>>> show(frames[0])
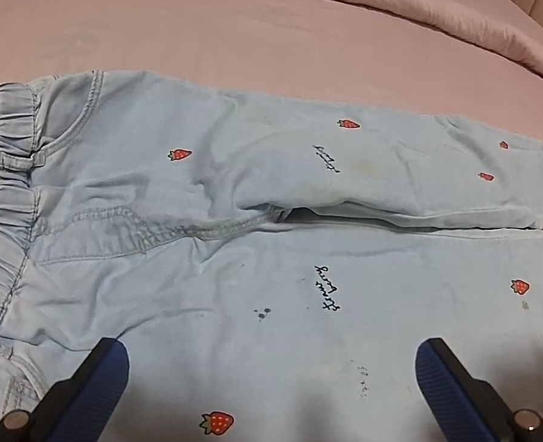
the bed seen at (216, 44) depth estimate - 14.7 inches.
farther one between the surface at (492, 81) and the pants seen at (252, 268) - The surface at (492, 81).
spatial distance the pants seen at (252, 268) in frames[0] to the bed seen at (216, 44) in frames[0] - 10.9 inches.
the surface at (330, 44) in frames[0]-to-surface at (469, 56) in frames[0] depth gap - 4.3 inches.
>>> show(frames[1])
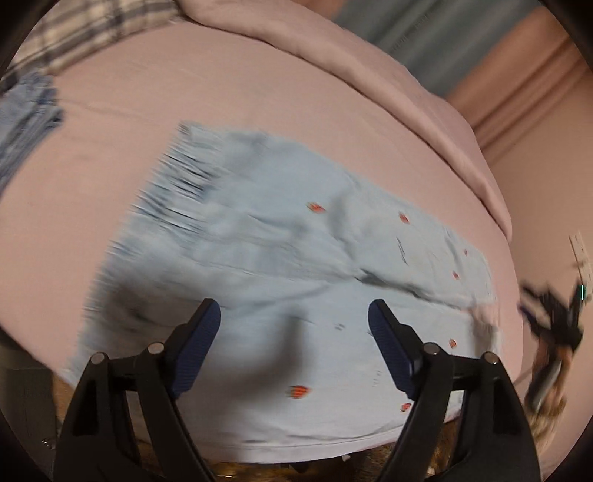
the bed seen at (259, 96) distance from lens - 10.7 inches.
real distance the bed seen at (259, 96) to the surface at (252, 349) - 12.2 inches.
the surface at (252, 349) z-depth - 5.7 inches.
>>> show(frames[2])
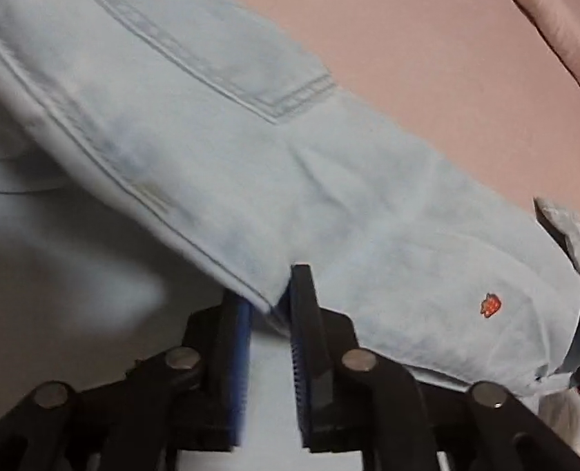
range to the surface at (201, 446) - 2.7 inches.
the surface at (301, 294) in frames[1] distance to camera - 7.0 inches.
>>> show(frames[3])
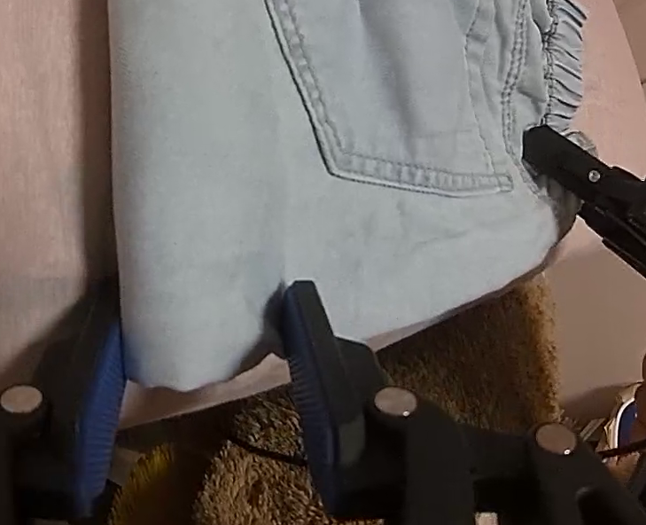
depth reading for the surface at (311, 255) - 5.5 inches.
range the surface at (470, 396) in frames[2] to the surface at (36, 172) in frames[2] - 5.1 inches.
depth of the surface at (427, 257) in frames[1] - 11.4 inches.
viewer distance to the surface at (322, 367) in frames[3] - 3.6 inches.
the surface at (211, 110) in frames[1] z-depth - 8.7 inches.
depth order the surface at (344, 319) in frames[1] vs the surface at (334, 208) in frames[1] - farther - The surface at (334, 208) in frames[1].
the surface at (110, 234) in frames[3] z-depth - 4.1 inches.
